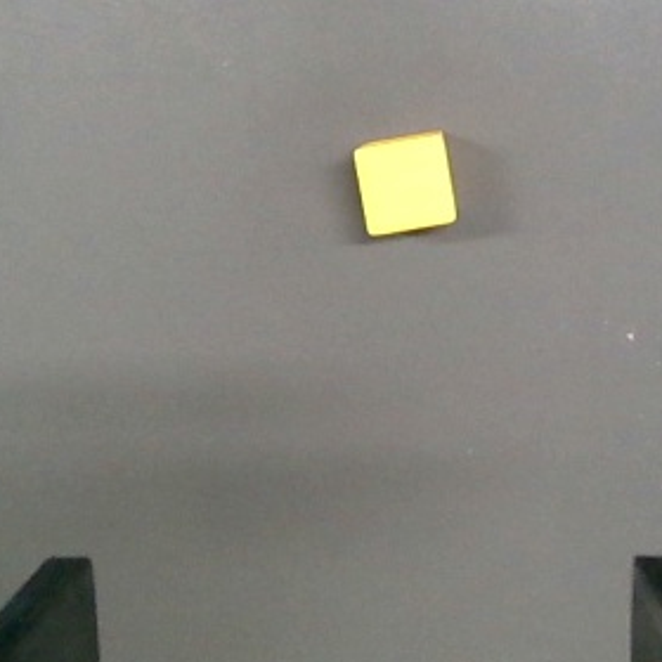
Question: To pick up the block @ <403, 169>, how wide is it across?
Answer: 5.1 cm.

Question: how far away is the block @ <403, 169> from the camera in this shot
Answer: 51.0 cm.

